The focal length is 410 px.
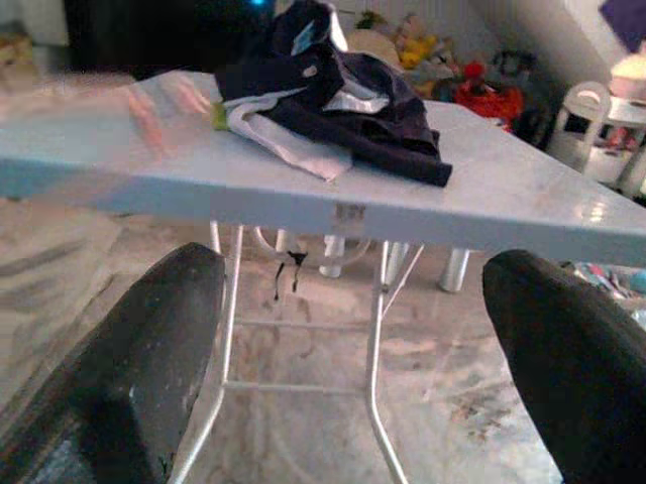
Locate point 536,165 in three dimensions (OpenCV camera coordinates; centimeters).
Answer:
(29.4, -9.6, 56.6)

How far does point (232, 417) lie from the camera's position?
39.14 inches

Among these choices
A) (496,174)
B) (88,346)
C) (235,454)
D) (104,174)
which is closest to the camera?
(88,346)

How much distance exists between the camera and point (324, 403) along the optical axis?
1.060 metres

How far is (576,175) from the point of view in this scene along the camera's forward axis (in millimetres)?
553

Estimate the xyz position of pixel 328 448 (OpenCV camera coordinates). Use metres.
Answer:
(0.014, 0.495, 0.956)

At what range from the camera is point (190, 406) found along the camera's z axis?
78mm

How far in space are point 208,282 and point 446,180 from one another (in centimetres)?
38.5

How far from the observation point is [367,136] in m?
0.461

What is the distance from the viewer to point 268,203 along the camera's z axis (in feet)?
1.228

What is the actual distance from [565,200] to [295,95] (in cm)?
32.7

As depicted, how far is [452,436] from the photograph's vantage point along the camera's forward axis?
1.025 m

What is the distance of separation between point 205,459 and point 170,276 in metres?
0.976

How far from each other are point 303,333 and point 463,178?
2.988ft

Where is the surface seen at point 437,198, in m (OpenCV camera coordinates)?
(0.114, -0.037, 0.409)

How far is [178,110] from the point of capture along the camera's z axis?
1.907 ft

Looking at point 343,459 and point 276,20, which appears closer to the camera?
point 276,20

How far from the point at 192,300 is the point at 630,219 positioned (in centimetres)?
47.7

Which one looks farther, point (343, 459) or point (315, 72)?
point (343, 459)

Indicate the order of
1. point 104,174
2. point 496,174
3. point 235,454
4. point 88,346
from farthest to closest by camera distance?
point 235,454, point 496,174, point 104,174, point 88,346

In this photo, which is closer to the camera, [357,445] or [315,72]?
[315,72]

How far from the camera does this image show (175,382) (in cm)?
6.9

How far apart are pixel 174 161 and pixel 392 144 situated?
23.2cm
